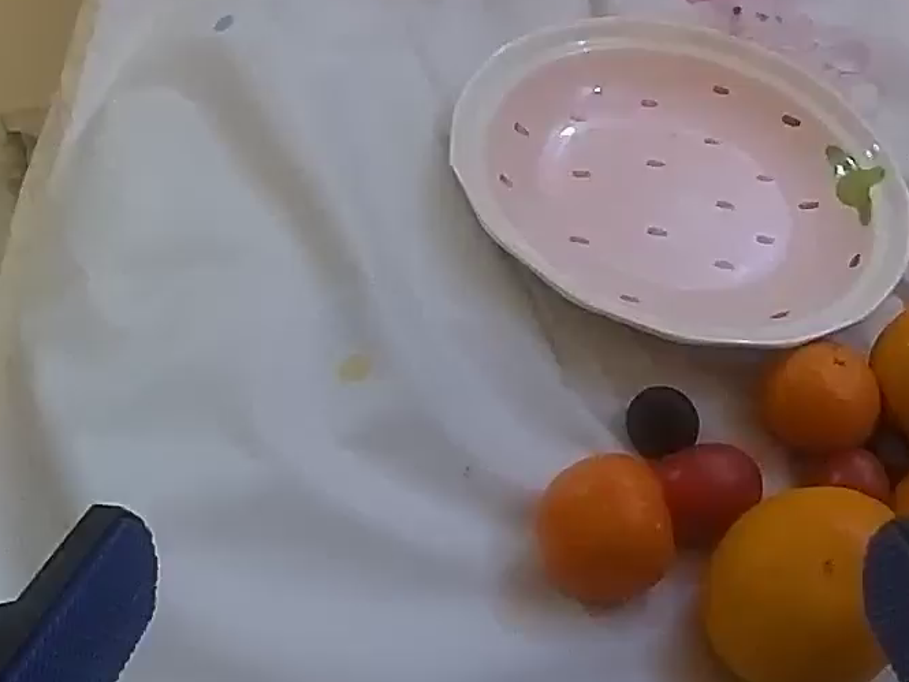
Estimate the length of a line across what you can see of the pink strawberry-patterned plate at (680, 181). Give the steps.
Physical size: about 19.7 cm
Edges: (457, 106), (908, 257)
Size in the image = sqrt((908 - 457)^2 + (257 - 106)^2) = 476 px
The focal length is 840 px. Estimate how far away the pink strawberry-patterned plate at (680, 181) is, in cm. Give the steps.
Distance = focal length * physical size / size in the image = 840 * 19.7 / 476 = 34.8 cm
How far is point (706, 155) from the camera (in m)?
0.382
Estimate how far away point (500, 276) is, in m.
0.303
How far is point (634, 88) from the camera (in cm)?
40.0
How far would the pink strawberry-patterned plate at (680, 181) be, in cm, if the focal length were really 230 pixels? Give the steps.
Distance = focal length * physical size / size in the image = 230 * 19.7 / 476 = 9.5 cm
